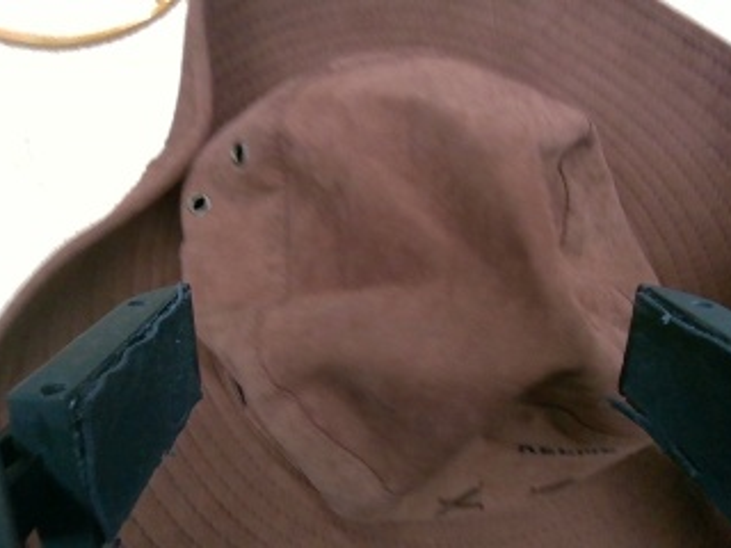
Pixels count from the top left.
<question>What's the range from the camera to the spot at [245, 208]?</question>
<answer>approximately 17.1 cm</answer>
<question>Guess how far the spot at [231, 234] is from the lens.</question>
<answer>approximately 17.3 cm</answer>
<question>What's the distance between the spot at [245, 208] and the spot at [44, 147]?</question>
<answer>approximately 14.2 cm</answer>
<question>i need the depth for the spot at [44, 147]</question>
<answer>approximately 24.3 cm</answer>
